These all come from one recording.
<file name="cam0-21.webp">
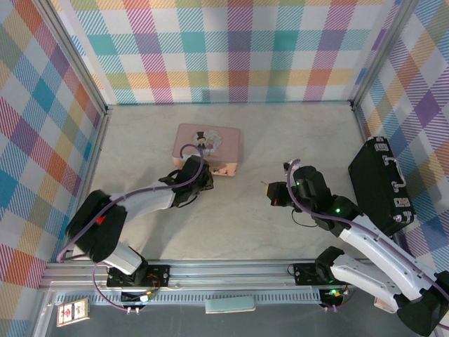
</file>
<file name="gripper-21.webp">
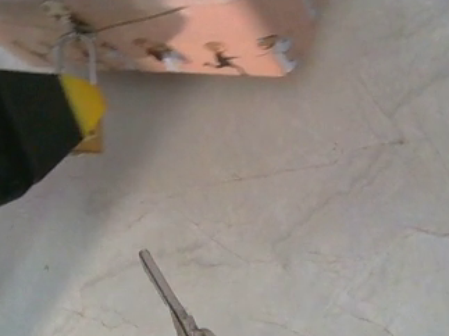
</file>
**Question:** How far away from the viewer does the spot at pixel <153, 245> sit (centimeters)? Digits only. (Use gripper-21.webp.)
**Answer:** 35.3

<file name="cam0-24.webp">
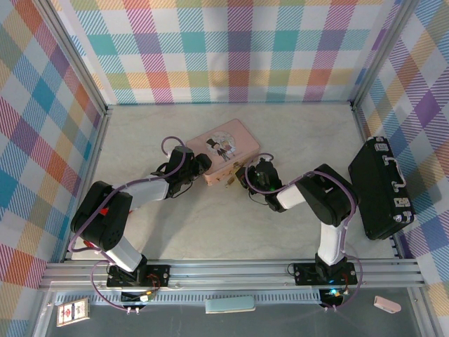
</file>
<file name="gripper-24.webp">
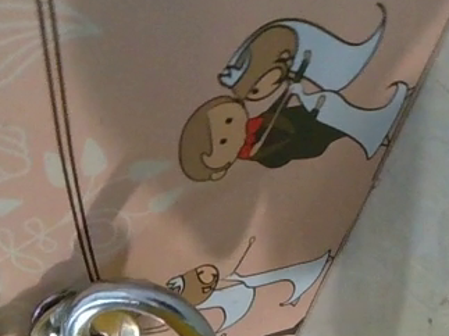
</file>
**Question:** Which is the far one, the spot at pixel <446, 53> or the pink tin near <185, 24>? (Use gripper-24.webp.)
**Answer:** spot at pixel <446, 53>

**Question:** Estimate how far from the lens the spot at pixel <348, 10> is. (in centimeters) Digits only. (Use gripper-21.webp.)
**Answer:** 32.5

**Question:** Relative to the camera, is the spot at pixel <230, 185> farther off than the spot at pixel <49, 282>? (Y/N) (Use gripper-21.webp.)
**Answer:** N

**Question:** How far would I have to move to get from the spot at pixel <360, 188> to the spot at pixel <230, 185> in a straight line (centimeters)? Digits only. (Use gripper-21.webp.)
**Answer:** 8.2

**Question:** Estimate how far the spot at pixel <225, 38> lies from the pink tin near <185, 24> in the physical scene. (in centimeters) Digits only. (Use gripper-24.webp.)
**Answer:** 0.6

